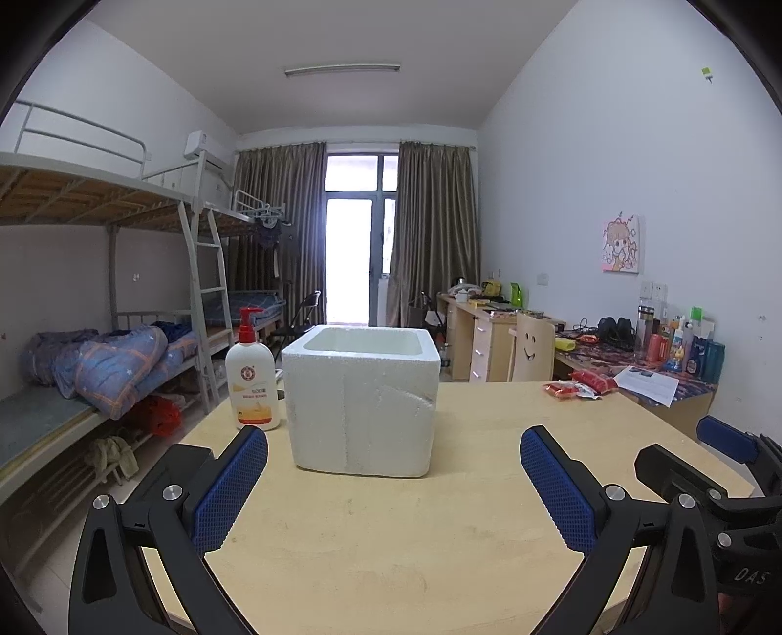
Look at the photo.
Input: left or right: which way should the red pump move to be centred horizontally in the shot?
Output: Right
Input: Does the white foam box at pixel [362, 401] measure less than 9 centimeters in width?
Output: No
Input: What displacement of the white foam box at pixel [362, 401], in camera-frame left/right, up/down and forward/back, would make it coincide with the red pump at pixel [247, 333]? (in centimetres)
Output: Left by 18 centimeters, up by 8 centimeters, forward by 8 centimeters
